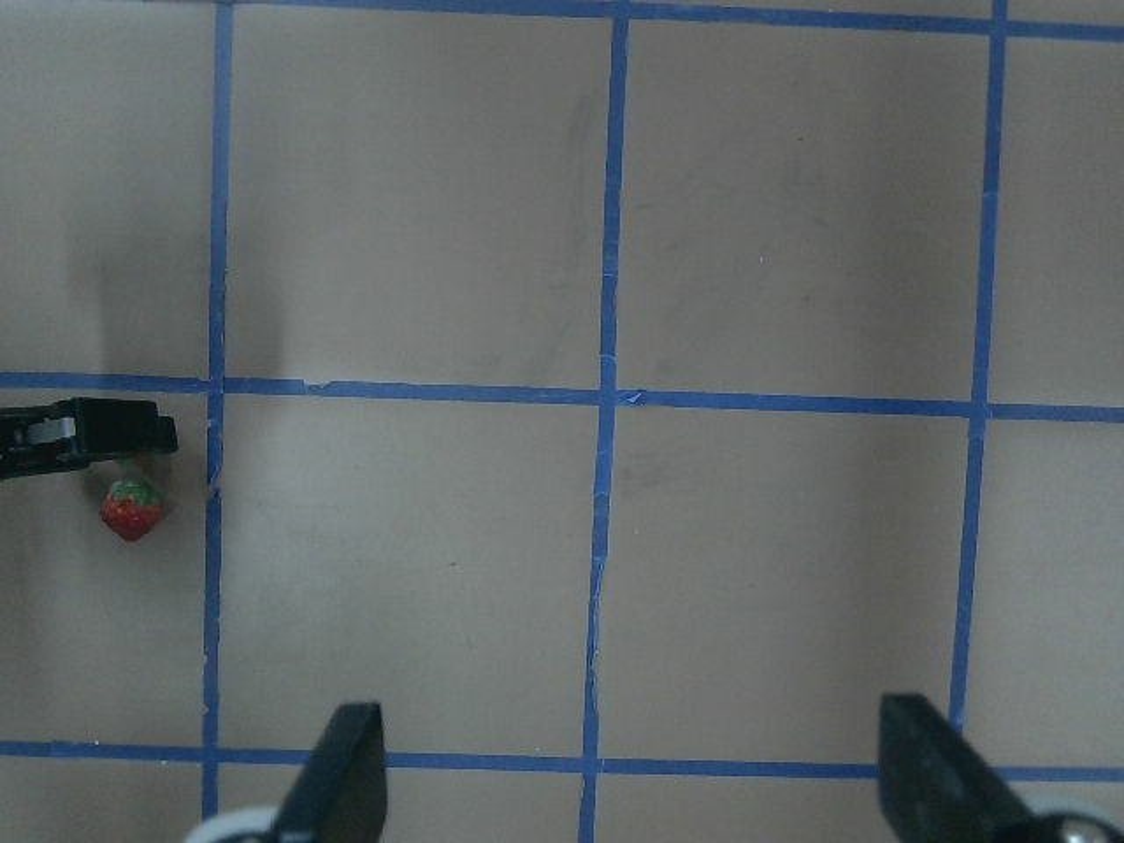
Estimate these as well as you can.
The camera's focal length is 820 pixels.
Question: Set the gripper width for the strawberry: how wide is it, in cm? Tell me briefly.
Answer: Roughly 3.4 cm.

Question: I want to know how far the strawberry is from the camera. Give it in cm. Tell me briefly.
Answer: I'd say 48.0 cm.

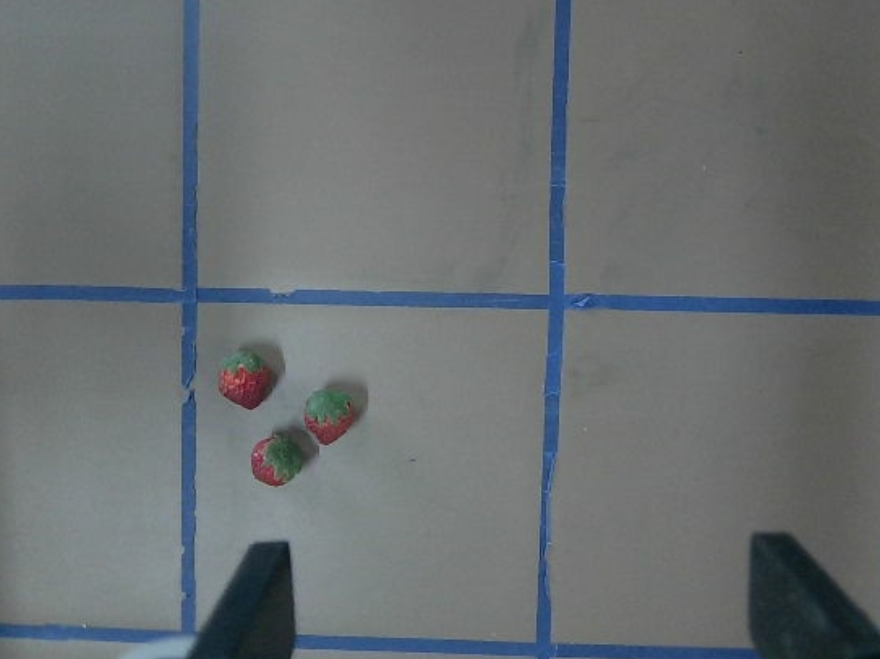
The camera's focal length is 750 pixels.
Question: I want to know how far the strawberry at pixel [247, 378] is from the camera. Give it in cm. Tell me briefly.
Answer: I'd say 47.8 cm.

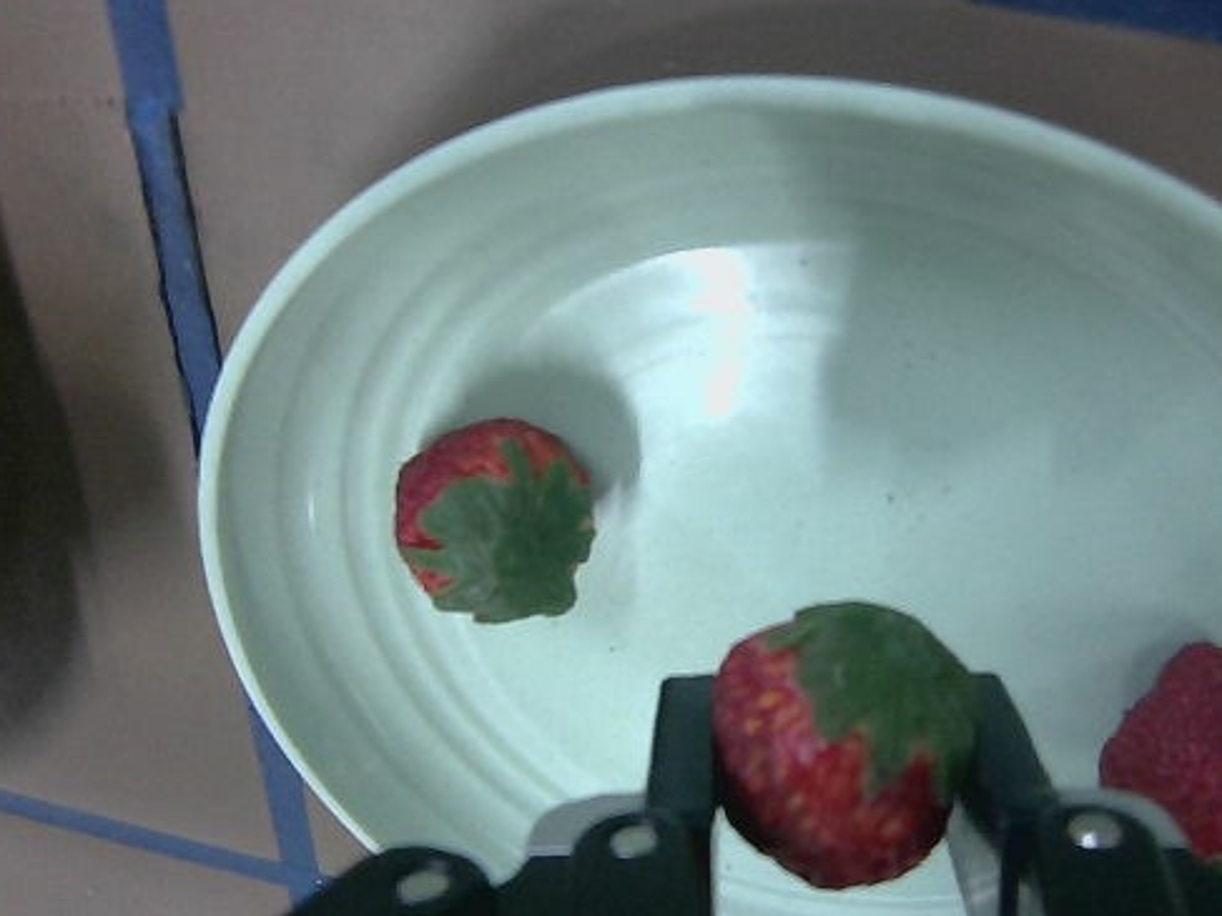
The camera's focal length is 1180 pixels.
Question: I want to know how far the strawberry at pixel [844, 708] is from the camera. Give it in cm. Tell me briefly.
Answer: I'd say 12.7 cm.

